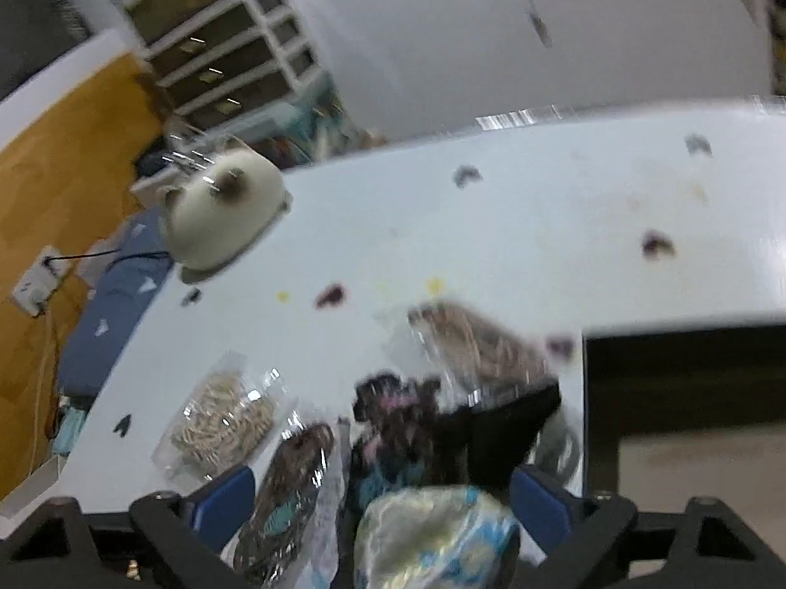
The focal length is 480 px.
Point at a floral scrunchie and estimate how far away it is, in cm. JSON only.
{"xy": [398, 432], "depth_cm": 25.2}
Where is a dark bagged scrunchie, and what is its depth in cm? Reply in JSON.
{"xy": [287, 505], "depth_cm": 30.6}
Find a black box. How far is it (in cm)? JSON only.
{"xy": [721, 396], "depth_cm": 23.3}
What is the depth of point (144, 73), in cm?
114.2
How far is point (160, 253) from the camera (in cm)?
88.6
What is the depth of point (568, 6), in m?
0.793
